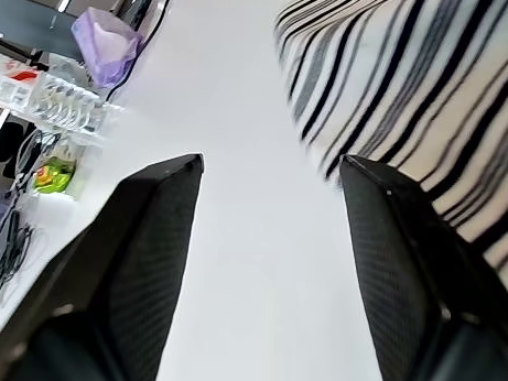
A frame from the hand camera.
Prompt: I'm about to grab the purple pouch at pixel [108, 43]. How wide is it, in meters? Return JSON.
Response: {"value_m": 0.122}

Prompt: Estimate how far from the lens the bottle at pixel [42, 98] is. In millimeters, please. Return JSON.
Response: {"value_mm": 495}

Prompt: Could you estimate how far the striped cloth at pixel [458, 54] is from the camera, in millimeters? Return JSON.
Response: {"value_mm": 118}

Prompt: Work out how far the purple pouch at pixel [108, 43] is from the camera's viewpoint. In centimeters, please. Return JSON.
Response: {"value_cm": 54.0}

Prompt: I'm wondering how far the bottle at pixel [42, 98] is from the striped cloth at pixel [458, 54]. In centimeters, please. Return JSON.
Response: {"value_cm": 56.4}

